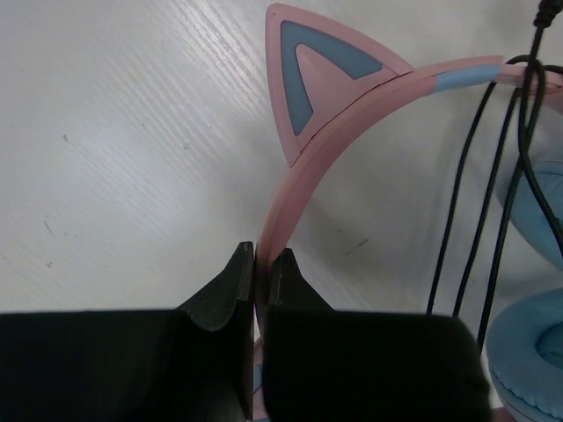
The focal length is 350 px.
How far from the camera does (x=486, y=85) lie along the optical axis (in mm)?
170

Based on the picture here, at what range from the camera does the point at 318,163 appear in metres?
0.115

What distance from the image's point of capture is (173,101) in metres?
0.175

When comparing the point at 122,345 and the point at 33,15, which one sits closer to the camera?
the point at 122,345

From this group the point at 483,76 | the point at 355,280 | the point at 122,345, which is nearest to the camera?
the point at 122,345

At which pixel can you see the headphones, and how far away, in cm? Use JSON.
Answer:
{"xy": [303, 176], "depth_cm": 11.6}

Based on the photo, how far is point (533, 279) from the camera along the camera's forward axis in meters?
0.206

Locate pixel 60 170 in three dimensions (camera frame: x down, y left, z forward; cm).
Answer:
(-2.4, 12.2, 18.9)

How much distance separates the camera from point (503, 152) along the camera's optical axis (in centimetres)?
18.1

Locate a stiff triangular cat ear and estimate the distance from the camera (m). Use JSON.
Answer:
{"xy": [321, 79], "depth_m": 0.112}

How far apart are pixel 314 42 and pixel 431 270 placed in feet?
0.498

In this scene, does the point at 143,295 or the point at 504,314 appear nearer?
the point at 504,314

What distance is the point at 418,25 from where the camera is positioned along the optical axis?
0.161 metres

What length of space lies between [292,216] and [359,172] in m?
0.078

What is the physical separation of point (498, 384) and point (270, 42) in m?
0.178

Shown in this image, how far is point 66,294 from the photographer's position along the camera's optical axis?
21.6 cm

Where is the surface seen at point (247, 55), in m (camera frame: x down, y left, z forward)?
(-0.077, 0.016, 0.167)

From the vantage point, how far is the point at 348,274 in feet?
0.680

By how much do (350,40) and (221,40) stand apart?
0.263ft
